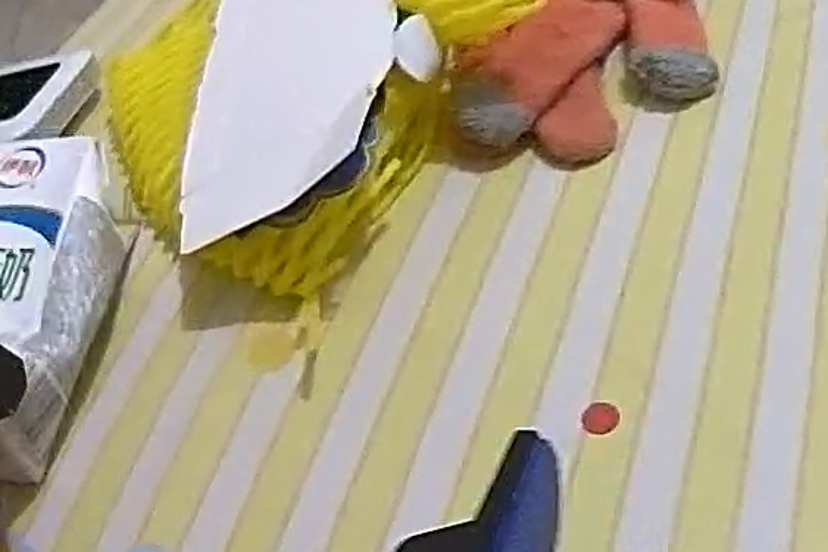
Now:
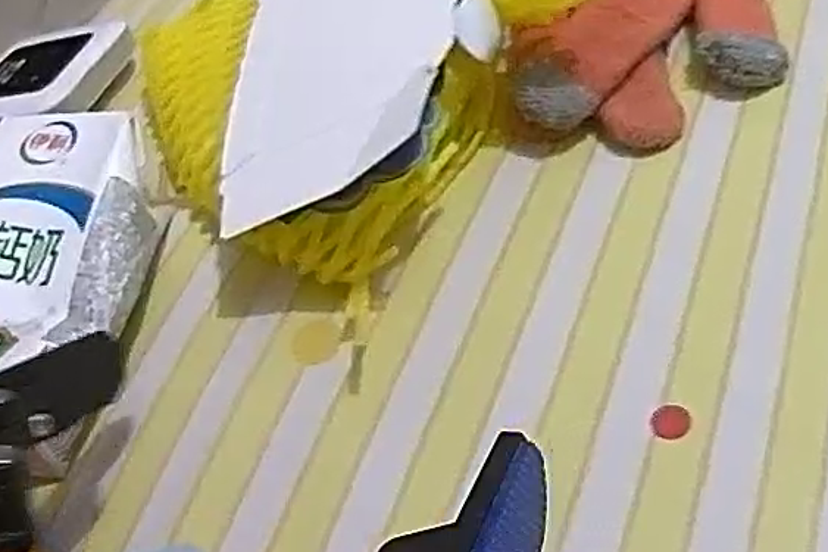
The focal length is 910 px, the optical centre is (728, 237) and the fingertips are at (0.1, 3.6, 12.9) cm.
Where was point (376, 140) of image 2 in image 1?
[321, 158]
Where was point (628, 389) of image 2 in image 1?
[561, 387]
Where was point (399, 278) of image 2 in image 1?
[347, 289]
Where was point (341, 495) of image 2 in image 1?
[294, 494]
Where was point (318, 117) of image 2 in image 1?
[267, 137]
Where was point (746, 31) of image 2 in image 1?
[677, 46]
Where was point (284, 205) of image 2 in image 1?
[237, 221]
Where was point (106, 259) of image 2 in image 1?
[76, 275]
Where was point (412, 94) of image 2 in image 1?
[354, 114]
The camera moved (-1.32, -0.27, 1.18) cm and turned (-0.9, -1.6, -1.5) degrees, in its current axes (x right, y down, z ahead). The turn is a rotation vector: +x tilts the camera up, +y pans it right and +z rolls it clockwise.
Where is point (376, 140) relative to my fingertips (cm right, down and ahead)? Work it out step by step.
In image 1: (321, 158)
Lens distortion: too large to triangulate
Depth ≈ 21.2 cm
Right of the camera ≈ -8.7 cm
Down from the camera ≈ -2.4 cm
Offset = (right, down, depth) - fingertips = (-8.7, -2.4, 21.2) - (0.1, 3.6, 12.9) = (-8.8, -6.0, 8.3) cm
Between the fingers? no
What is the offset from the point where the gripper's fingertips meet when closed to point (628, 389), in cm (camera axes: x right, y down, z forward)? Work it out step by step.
In image 1: (561, 387)
Lens distortion: too large to triangulate
Depth ≈ 21.6 cm
Right of the camera = (x - centre x) × depth / focal length = (628 - 728) × 21.6 / 910 = -2.4 cm
Down from the camera = (y - centre y) × depth / focal length = (389 - 237) × 21.6 / 910 = 3.6 cm
Offset = (right, down, depth) - fingertips = (-2.4, 3.6, 21.6) - (0.1, 3.6, 12.9) = (-2.5, 0.0, 8.7) cm
Between the fingers? no
